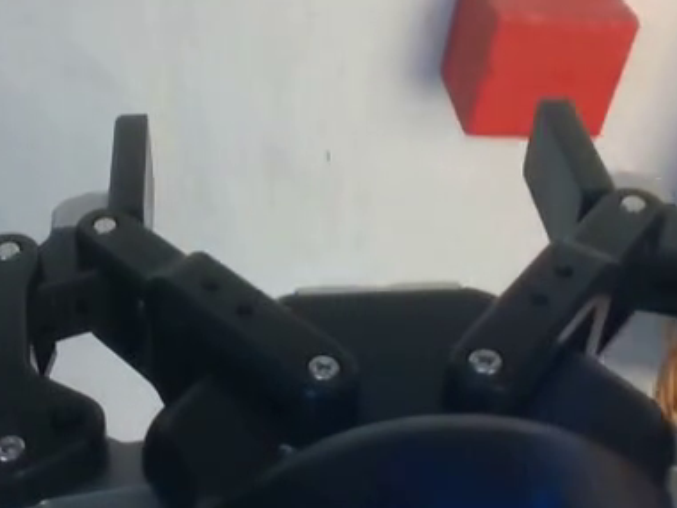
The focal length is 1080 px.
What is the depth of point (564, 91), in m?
0.385
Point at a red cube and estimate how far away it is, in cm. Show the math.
Position in the image: (535, 41)
Opposite edges: (447, 44), (630, 53)
Apparent span = √((630 - 447)² + (53 - 44)²) = 183 px
Actual span ≈ 6.8 cm
Depth = focal length × actual span / apparent span = 1080 × 6.8 / 183 = 40.1 cm
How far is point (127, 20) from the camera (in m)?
0.415
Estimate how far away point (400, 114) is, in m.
0.447
